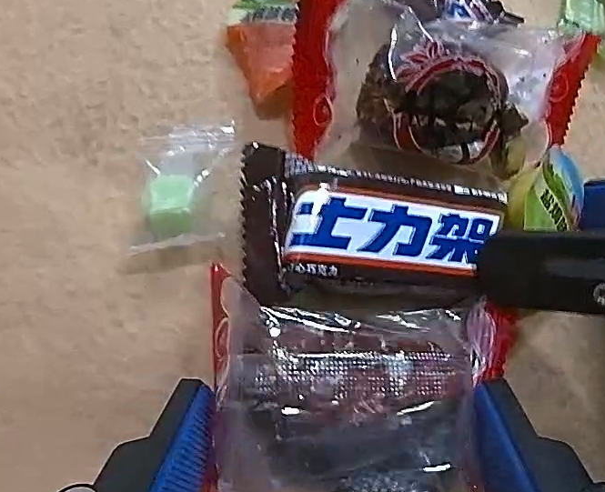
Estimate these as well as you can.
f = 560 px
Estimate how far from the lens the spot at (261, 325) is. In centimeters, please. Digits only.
11.3

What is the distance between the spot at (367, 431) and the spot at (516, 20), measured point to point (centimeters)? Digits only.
14.6

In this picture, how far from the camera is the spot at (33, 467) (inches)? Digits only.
4.7

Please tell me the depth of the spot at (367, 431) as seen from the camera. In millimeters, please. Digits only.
106

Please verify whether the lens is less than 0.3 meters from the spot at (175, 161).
Yep.

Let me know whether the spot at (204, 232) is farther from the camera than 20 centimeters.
Nope.

